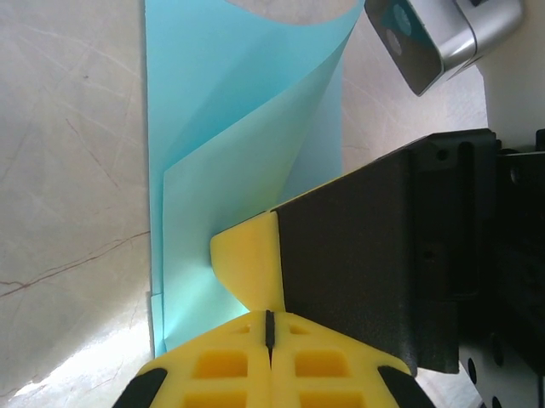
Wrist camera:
* **farther from viewpoint the surface at (172, 234) vs the surface at (226, 329):** The surface at (172, 234).
* **camera depth of the surface at (93, 239):** 9.5 cm.
* **Euclidean distance the surface at (211, 87) to the surface at (88, 257):** 6.7 cm.
